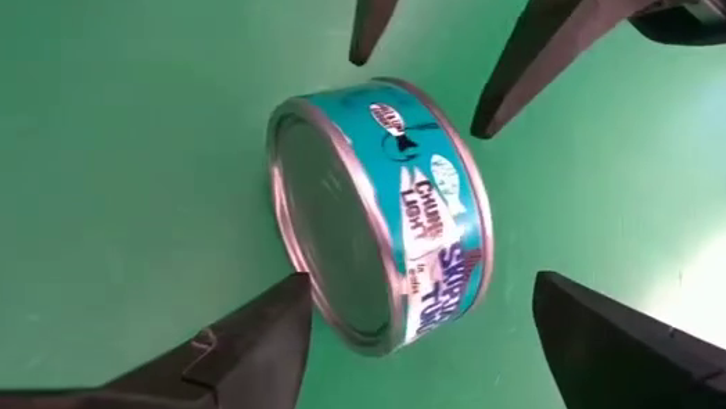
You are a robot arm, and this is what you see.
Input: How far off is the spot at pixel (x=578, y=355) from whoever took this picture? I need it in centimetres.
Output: 8.3 cm
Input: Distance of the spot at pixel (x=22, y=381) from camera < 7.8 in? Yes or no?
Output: Yes
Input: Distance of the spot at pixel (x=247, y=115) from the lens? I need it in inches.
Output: 7.7 in
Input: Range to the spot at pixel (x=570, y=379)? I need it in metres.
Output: 0.086 m
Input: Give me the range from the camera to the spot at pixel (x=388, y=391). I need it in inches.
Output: 6.7 in
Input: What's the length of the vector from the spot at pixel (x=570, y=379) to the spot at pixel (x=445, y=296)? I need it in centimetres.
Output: 3.8 cm
